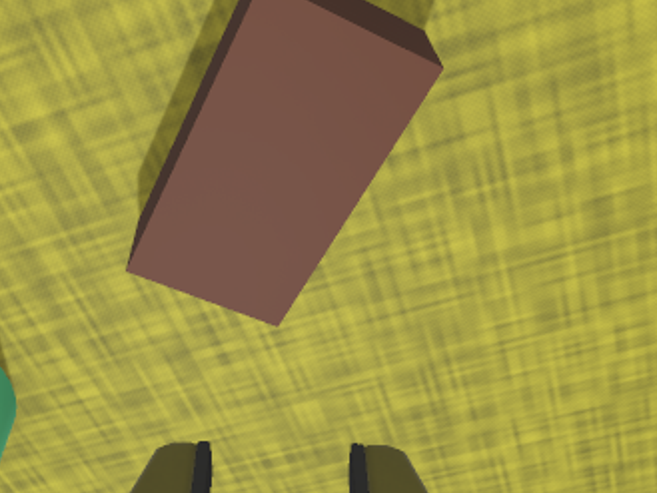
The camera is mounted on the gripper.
Give the depth of the spot at 202,208 relative to the camera. -> 0.219 meters.
Please compare the block seen at 280,140 and the spot at 456,422 and say which is nearer to the camera. -> The block seen at 280,140.
How far does the spot at 500,274 lie from the point of view of this shot? -> 0.278 meters.
How far away from the viewer does the spot at 410,250 sit? -> 0.270 meters.
How far is the spot at 112,406 from where the picture was taken? -> 0.303 meters.
